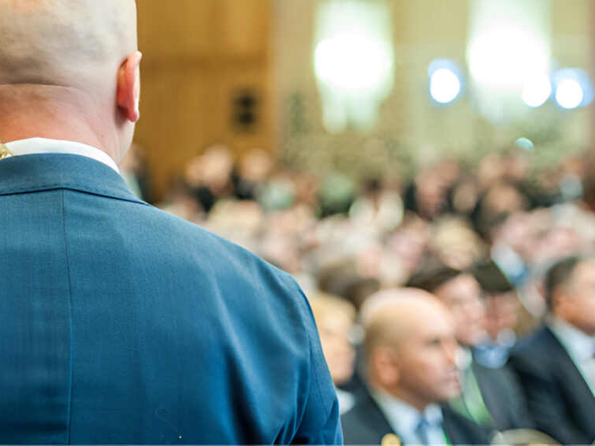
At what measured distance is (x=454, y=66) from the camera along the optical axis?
678 inches

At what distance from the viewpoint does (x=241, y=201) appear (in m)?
10.4

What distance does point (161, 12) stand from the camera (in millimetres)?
17387

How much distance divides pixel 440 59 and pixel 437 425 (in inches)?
573

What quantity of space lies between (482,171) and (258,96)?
17.4ft

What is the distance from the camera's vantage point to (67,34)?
120 centimetres

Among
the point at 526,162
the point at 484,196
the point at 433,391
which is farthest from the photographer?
the point at 526,162

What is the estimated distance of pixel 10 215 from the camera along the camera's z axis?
112cm

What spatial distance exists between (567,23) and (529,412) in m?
13.9

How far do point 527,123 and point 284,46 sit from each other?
508cm

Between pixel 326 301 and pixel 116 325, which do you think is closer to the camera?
pixel 116 325

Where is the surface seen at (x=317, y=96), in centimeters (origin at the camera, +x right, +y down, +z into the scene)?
(40, -258, 1758)

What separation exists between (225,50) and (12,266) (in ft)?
54.6

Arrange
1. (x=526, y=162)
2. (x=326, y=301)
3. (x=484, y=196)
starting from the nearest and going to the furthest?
(x=326, y=301)
(x=484, y=196)
(x=526, y=162)

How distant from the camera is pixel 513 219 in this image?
344 inches

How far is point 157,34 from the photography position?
1745 cm

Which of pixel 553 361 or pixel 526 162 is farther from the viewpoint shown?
pixel 526 162

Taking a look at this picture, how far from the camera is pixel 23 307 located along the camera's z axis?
42.5 inches

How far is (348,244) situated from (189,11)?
11.6m

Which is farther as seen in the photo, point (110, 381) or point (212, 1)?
point (212, 1)

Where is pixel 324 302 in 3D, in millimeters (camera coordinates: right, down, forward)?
(131, 378, 4125)

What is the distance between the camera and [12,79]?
3.96 feet

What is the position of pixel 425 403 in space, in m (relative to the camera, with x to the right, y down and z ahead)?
(0.51, 0.72, 3.44)
